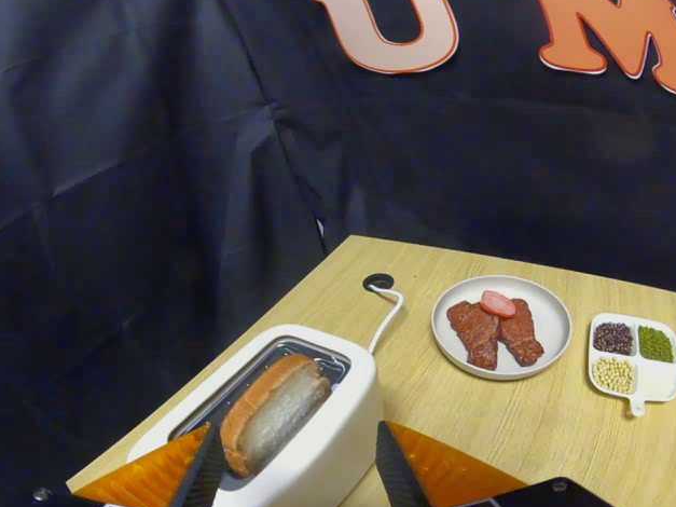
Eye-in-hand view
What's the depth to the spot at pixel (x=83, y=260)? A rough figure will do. roughly 23 inches
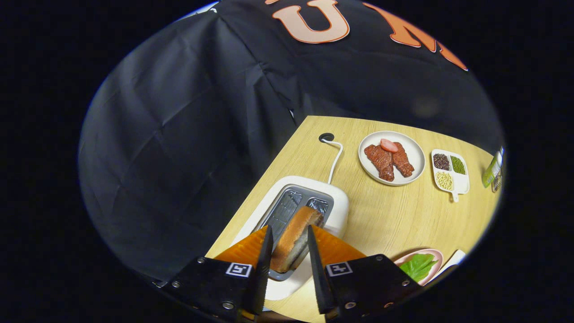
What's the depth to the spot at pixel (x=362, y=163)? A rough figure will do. roughly 14 inches
